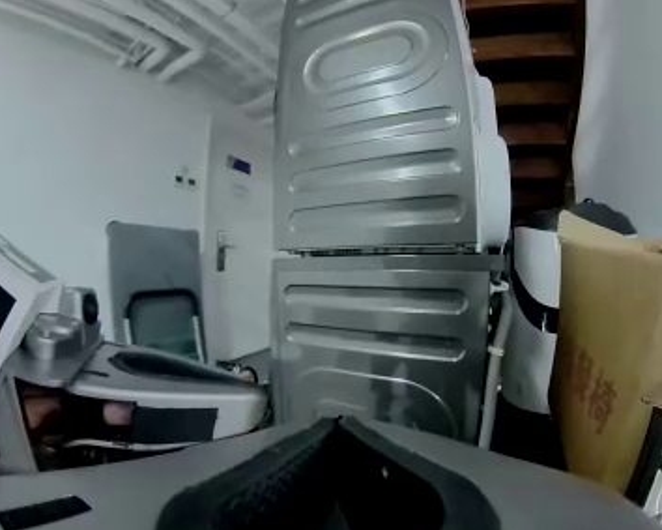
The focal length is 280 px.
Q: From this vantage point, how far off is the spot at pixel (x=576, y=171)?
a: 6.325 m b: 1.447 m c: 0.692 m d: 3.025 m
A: b
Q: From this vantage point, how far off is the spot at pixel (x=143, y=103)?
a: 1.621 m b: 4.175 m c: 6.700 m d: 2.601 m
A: a
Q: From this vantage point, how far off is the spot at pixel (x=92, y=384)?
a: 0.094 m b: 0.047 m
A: a
